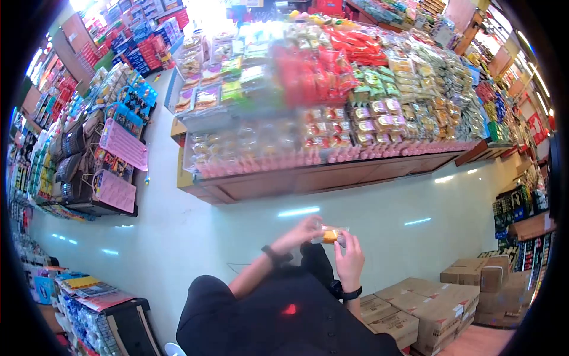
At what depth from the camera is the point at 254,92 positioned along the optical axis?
0.72 meters

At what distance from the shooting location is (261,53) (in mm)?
659

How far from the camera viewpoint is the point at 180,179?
41.06 inches

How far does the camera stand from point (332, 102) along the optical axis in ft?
2.89

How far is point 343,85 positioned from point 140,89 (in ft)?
7.16

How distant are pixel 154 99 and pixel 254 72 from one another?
2065 millimetres

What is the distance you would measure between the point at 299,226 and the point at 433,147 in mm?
1148

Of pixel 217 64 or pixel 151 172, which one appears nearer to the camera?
pixel 217 64

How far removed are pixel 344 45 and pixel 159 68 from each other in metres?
3.01

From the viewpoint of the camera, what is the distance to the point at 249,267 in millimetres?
428

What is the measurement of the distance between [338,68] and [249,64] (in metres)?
0.42

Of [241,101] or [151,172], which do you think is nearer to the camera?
[241,101]

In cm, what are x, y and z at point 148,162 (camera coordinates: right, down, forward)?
(-153.0, -17.7, 162.2)

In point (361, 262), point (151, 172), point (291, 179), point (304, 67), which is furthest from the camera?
point (151, 172)

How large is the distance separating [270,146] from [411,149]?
0.88 metres

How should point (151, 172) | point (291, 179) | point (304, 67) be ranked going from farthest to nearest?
point (151, 172)
point (291, 179)
point (304, 67)

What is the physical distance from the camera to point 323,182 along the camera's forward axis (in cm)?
141.6

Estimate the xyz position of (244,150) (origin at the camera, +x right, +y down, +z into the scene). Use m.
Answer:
(-0.194, -0.137, 0.873)

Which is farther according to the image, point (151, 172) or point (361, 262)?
point (151, 172)

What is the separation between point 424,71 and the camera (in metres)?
0.71

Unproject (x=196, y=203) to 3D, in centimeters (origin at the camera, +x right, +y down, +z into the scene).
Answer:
(-85.0, 24.2, 161.2)

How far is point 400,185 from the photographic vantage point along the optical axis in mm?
1687

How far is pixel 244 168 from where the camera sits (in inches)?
34.55
